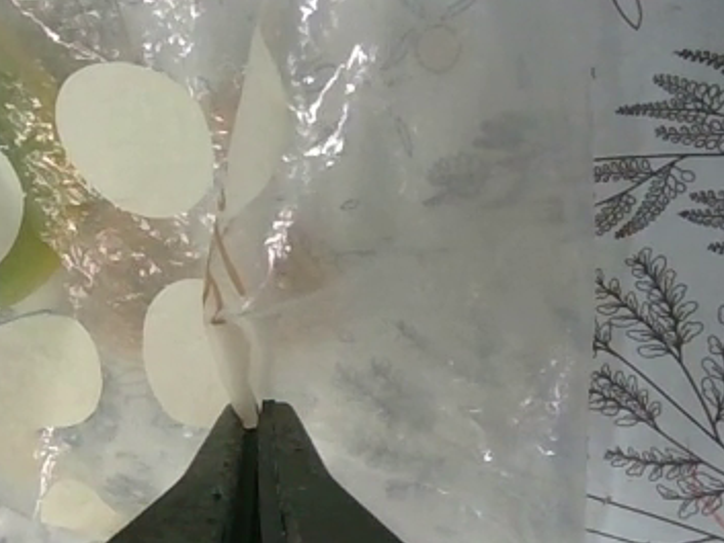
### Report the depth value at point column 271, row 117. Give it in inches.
7.6 in

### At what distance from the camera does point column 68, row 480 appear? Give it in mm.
178 mm

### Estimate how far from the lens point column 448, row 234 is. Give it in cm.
19.0 cm

